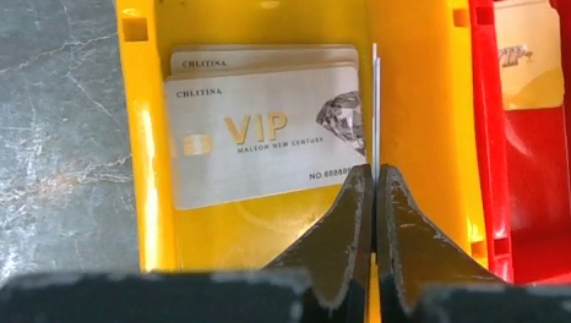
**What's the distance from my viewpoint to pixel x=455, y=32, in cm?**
18.5 cm

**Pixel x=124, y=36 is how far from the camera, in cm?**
16.2 cm

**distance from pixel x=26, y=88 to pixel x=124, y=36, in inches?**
3.4 in

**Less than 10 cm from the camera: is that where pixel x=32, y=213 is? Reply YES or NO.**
NO

